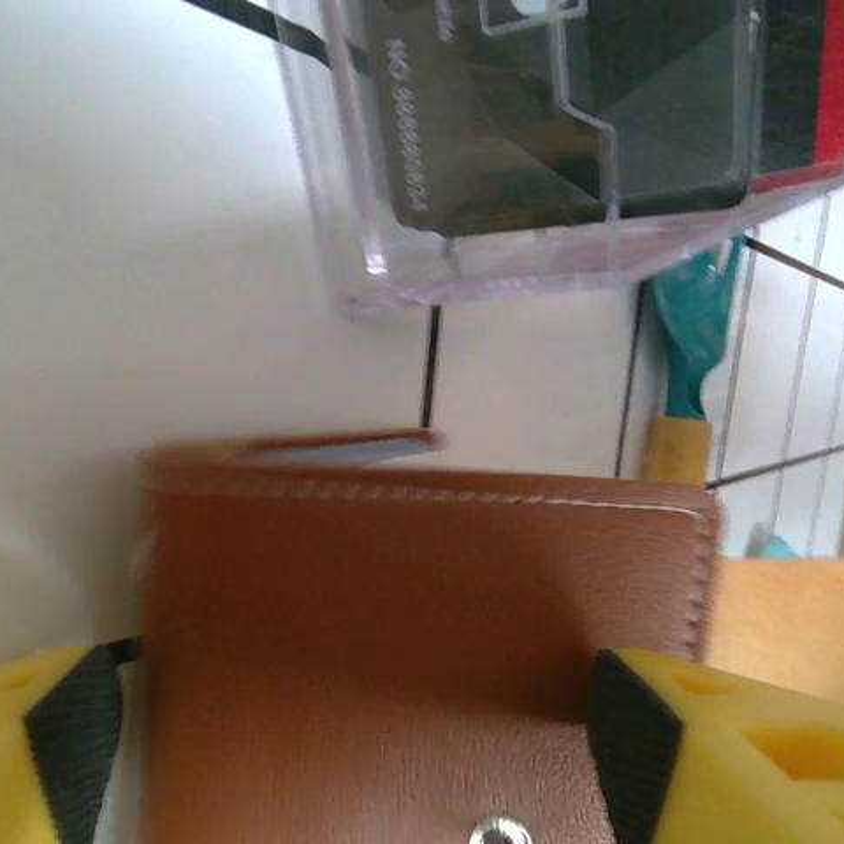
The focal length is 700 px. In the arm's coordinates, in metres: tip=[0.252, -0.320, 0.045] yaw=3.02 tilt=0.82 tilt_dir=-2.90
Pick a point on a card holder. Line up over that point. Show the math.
Card holder: at (428, 651)
Going straight down, the gripper lands at: (355, 679)
Error right in the picture: about 0.008 m
Error up in the picture: about 0.003 m
Picture right, in the arm's axes = (cos(yaw), sin(yaw)) = (cos(3.02), sin(3.02)) = (-0.993, 0.121)
Picture up, in the arm's axes = (-sin(yaw), cos(yaw)) = (-0.121, -0.993)
Move = error right * picture right + error up * picture up = 0.008 * (-0.993, 0.121) + 0.003 * (-0.121, -0.993) = (-0.008, -0.002) m
Goal = tip + move = (0.252, -0.320) + (-0.008, -0.002) = (0.244, -0.322) m
Length of the move = sqrt((-0.008)^2 + (-0.002)^2) = 0.008 m
Lined up already (within 0.02 m)? 0.008 < 0.02, so yes
